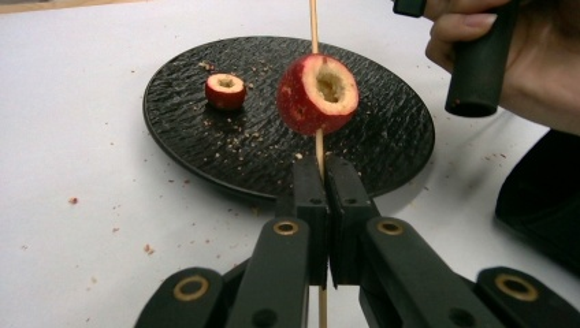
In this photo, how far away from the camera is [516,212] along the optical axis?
6.87 inches

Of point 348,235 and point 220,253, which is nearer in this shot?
point 348,235

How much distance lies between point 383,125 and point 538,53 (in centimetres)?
9.7

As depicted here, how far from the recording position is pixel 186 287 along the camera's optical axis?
0.188 feet

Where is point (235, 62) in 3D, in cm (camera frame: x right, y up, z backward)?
(-4.8, 9.1, -26.4)

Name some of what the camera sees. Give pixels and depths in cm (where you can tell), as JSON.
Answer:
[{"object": "thin wooden skewer", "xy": [318, 146]}, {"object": "black round plate", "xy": [382, 129], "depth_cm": 22.1}]

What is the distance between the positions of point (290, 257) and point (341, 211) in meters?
0.021

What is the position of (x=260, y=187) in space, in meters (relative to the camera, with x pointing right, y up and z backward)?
(-0.015, -0.012, -0.155)

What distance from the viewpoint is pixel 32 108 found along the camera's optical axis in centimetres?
20.9

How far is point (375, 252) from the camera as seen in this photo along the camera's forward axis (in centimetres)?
6.4

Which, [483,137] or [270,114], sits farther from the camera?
[483,137]

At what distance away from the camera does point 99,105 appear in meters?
0.221

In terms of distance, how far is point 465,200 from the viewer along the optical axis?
0.643 ft

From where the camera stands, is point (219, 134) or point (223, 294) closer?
point (223, 294)

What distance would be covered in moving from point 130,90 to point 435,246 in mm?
248

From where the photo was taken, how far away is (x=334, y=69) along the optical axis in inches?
3.55

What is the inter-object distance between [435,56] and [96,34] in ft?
1.048

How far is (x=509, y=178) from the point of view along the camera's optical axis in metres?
0.184
